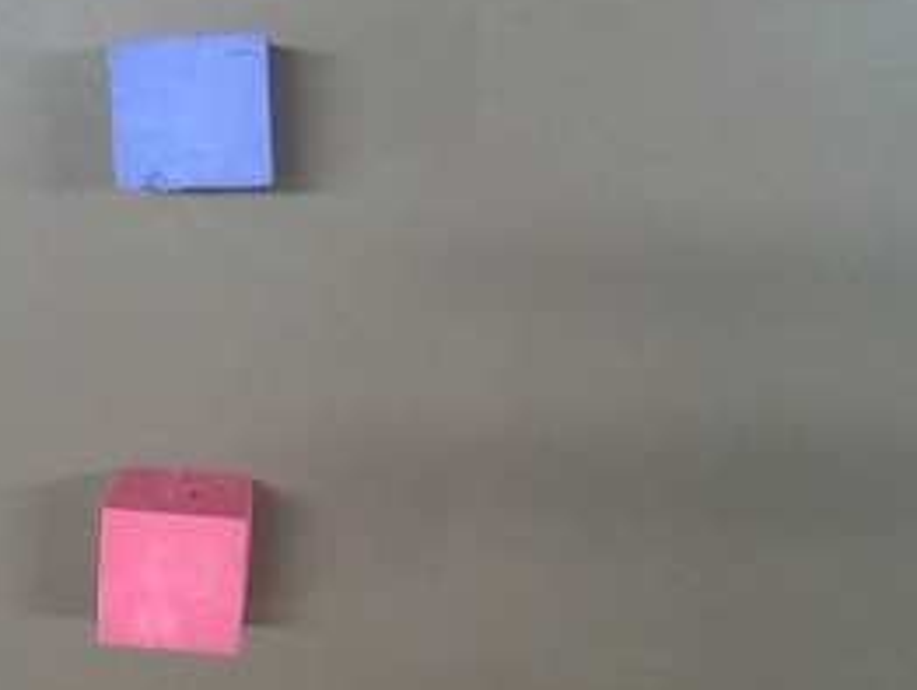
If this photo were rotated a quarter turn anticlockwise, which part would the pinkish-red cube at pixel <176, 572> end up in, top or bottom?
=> bottom
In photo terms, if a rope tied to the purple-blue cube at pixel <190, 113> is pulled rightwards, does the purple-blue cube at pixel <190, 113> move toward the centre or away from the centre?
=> toward the centre
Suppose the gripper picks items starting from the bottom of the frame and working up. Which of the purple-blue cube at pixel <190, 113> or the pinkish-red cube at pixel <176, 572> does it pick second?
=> the purple-blue cube
